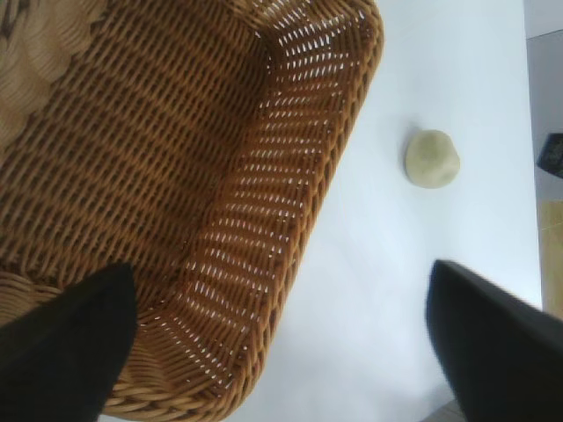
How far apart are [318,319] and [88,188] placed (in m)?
0.226

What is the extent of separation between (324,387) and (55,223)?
26.8cm

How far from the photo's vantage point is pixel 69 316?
0.089m

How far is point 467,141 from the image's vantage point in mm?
547

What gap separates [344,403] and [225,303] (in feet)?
0.702

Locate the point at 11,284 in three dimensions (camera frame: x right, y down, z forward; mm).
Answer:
(-139, 43, 232)

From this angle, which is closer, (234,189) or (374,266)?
(234,189)

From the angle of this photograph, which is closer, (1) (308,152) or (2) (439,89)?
(1) (308,152)

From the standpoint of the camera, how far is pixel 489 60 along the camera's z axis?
0.577 m

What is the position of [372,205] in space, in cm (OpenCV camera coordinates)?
(8.4, 0.6, 44.4)

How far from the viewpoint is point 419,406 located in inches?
19.15

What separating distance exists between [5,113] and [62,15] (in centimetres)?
5.6

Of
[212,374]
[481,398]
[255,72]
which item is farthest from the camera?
[255,72]

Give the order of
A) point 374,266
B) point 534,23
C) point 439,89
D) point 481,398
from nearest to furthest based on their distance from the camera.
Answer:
point 481,398 → point 374,266 → point 439,89 → point 534,23

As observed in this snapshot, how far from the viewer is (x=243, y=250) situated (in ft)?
0.925

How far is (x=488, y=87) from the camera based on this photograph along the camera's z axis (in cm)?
57.5

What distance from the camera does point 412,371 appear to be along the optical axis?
479 millimetres

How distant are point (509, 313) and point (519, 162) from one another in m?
0.604

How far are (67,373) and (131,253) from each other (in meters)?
0.201

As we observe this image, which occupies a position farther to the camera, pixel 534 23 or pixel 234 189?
pixel 534 23

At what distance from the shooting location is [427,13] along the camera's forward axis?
1.625 ft

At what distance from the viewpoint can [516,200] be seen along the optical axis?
62.0 centimetres

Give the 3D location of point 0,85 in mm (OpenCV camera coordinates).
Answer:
(-122, -48, 195)
